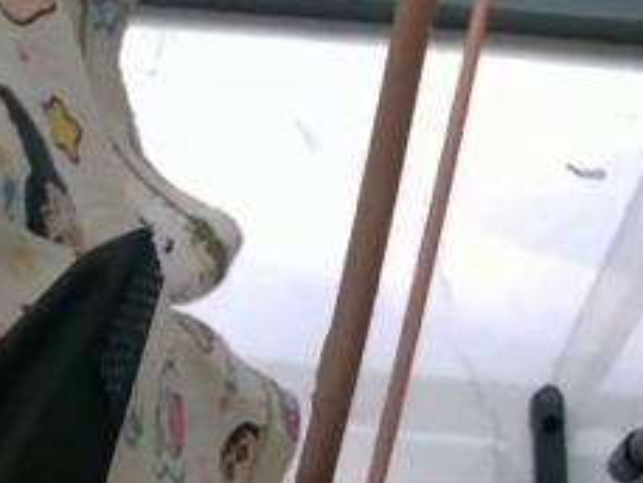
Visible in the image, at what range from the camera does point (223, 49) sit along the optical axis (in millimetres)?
1222

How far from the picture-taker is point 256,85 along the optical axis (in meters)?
1.199

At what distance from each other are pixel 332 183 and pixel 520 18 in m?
0.338

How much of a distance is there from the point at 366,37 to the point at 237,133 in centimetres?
21.5

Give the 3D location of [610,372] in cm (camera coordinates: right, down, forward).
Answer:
(34.4, 15.5, 104.8)

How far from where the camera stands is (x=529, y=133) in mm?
1163

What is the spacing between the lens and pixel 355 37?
1.215 meters

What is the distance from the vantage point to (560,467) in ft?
3.266

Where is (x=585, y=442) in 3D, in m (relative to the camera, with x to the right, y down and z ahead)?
(0.307, 0.232, 1.022)

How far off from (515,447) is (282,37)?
1.986 ft

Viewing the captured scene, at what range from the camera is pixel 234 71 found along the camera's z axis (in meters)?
1.210

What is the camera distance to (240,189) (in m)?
1.150

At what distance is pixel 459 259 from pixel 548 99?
25.6 centimetres

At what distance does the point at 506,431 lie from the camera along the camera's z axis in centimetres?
103.4

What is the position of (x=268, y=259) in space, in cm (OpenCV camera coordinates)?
(-6.1, 2.2, 111.4)

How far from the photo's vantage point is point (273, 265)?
1.112 meters

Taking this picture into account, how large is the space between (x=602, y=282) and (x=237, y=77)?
53.3 centimetres
